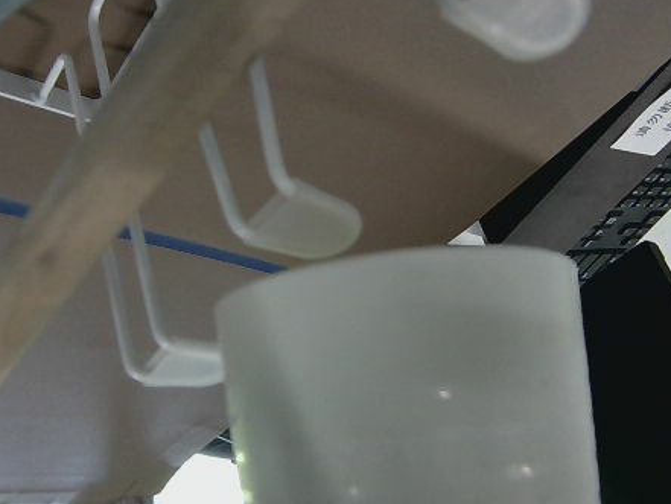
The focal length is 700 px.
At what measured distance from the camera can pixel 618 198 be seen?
55.8 cm

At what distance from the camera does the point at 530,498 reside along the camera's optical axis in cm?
11.0

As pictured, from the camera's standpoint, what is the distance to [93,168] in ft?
0.336

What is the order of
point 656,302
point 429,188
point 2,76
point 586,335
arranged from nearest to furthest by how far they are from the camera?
1. point 2,76
2. point 429,188
3. point 656,302
4. point 586,335

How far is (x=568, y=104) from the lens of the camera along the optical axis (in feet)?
1.278

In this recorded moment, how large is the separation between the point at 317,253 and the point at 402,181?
26.0 cm

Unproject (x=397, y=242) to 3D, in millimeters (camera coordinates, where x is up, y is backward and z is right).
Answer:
(6, -466, 41)

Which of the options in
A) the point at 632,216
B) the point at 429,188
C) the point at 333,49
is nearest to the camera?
the point at 333,49

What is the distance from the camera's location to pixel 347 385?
0.107m

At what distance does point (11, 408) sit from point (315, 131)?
32.2cm

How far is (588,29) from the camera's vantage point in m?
0.346

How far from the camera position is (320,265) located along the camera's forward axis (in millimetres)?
111

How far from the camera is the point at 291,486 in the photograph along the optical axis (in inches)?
4.48

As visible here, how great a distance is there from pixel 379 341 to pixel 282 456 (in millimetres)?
26

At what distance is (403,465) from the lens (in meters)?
0.105

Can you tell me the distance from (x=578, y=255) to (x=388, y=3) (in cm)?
49.1

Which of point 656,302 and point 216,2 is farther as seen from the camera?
point 656,302

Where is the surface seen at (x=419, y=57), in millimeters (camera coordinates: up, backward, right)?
(94, -334, 40)

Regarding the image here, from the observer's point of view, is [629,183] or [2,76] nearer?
[2,76]

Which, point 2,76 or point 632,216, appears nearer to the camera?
point 2,76

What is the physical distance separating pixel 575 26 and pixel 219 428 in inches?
22.58

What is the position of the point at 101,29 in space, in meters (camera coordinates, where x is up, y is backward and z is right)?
(0.088, -0.278, -0.093)

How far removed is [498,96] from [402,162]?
0.065 metres
